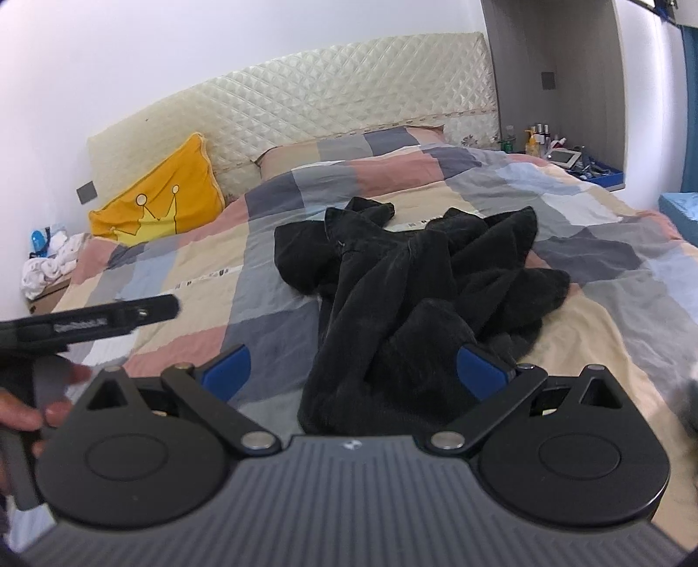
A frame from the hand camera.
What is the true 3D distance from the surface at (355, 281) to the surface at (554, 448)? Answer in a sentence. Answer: The direct distance between the surface at (355, 281) and the surface at (554, 448) works out to 31 centimeters.
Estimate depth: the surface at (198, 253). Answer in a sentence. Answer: The surface at (198, 253) has a depth from the camera of 84 centimeters.
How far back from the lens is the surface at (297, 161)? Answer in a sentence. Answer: The z-distance from the camera to the surface at (297, 161) is 105 centimeters.
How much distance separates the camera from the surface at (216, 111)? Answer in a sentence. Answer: Looking through the camera, the surface at (216, 111) is about 105 centimeters away.
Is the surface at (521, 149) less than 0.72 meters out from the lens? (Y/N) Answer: N
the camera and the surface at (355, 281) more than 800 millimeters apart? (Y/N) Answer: N
